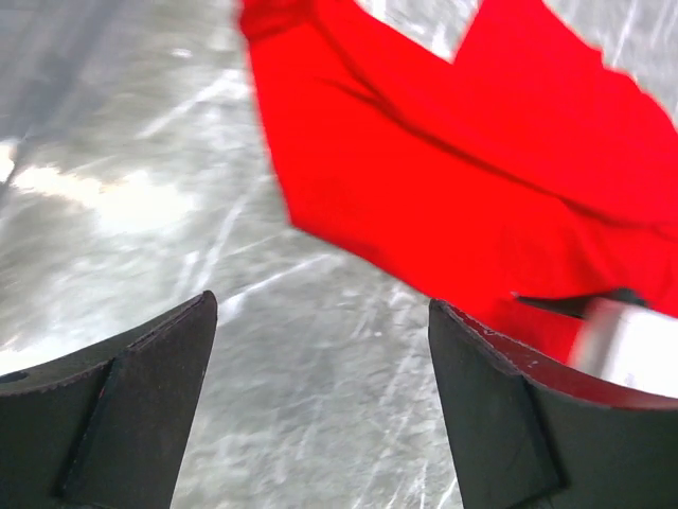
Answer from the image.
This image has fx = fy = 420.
(1) camera to pixel (460, 432) longer than camera to pixel (625, 397)?
Solution: Yes.
(2) Depth of pixel (435, 406) from the viewer? (Unit: inches) A rough figure will do.
Solution: 14 inches.
(3) How far is pixel (553, 136) to pixel (430, 404)? (Unit: inches) A rough figure will do.
Solution: 11 inches.
(4) If I'm looking through this camera, how far away is pixel (430, 404)? (Unit: inches) A rough figure will do.
Solution: 14 inches.
(5) How far do you reckon pixel (320, 398) is from pixel (460, 432)? (Unit: inches) A rough figure will do.
Solution: 9 inches.
(6) Distance from pixel (452, 245) to pixel (435, 406)? (Unit: inches) A rough figure will do.
Solution: 6 inches.
(7) Find which of pixel (320, 398) and pixel (553, 136) lies farther from the camera.
Solution: Pixel (553, 136).
